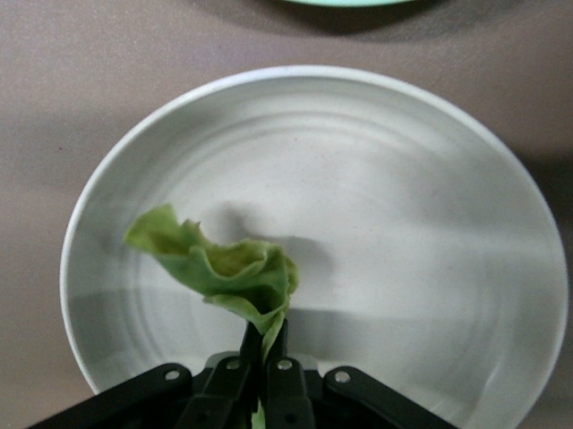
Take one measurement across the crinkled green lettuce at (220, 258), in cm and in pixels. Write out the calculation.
Real span ≈ 6.0 cm
Edges: (157, 206), (285, 313)
Span in pixels = √((285 − 157)² + (313 − 206)²) = 167 px
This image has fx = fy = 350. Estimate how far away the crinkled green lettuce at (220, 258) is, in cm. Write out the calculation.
Distance = focal length × real span / span in pixels = 350 × 6.0 / 167 = 12.6 cm
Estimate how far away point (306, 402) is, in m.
0.093
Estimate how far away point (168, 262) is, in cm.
11.4
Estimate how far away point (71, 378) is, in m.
0.185
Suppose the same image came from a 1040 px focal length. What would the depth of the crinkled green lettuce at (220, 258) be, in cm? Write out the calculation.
Distance = focal length × real span / span in pixels = 1040 × 6.0 / 167 = 37.4 cm
